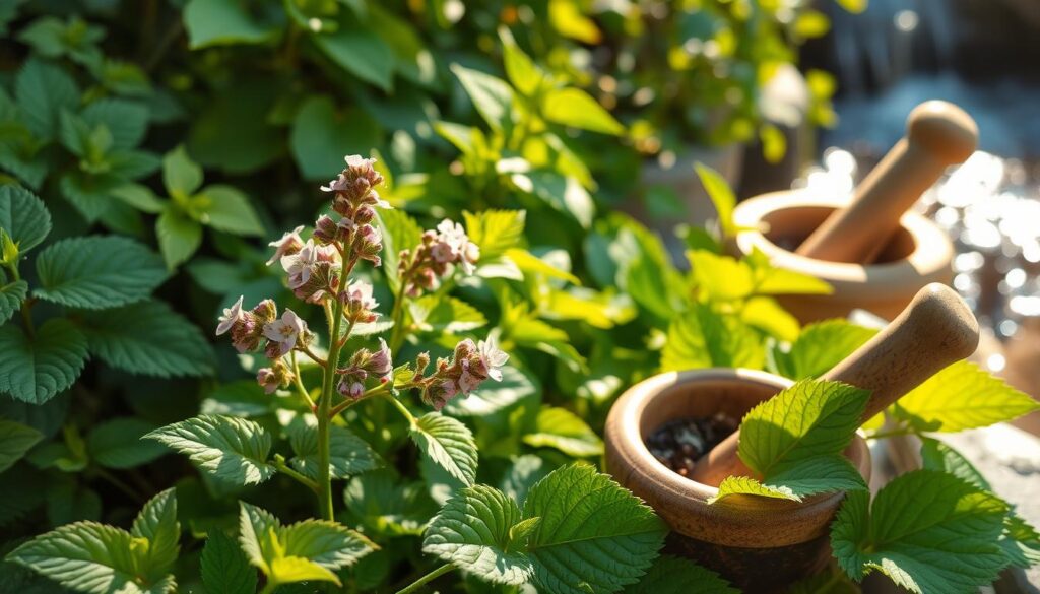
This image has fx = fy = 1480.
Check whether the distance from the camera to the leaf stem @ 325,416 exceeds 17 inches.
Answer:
Yep.
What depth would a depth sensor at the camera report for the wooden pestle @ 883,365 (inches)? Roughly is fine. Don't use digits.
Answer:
Twenty-four inches.
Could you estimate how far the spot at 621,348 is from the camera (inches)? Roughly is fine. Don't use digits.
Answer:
Thirty-two inches.
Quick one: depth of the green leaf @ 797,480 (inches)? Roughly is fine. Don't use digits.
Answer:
Twenty-three inches.
